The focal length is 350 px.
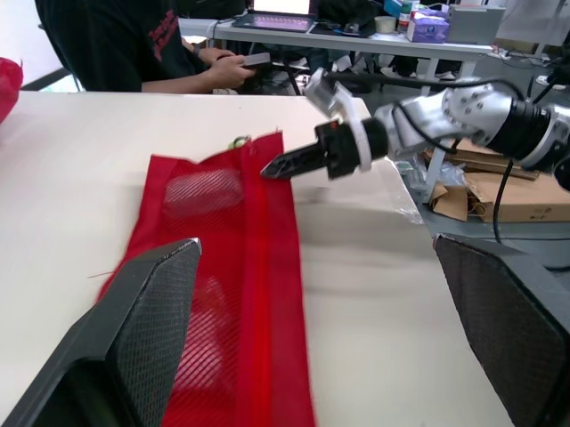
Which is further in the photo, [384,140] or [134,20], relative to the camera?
[134,20]

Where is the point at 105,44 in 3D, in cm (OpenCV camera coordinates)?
(-39.6, -37.4, 74.3)

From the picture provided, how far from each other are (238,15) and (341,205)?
1.25 metres

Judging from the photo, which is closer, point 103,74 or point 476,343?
point 476,343

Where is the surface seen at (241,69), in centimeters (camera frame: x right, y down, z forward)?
(-11.8, -37.3, 87.6)

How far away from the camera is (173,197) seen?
373 millimetres

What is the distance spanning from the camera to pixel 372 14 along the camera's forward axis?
123.4 cm

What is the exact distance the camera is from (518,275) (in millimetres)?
69

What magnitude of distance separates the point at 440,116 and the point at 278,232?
0.20 meters

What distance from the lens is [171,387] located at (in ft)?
0.25

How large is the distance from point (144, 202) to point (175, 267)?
325 mm

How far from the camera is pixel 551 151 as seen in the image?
33.6cm

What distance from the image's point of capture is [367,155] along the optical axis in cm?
34.9

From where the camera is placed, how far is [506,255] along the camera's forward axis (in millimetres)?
75

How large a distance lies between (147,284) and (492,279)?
72mm

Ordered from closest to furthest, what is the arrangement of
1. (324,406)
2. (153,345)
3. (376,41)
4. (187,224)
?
(153,345)
(324,406)
(187,224)
(376,41)

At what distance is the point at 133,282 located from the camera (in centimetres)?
6.9

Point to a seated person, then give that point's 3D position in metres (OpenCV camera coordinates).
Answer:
(134, 44), at (-0.356, -0.401, 0.792)
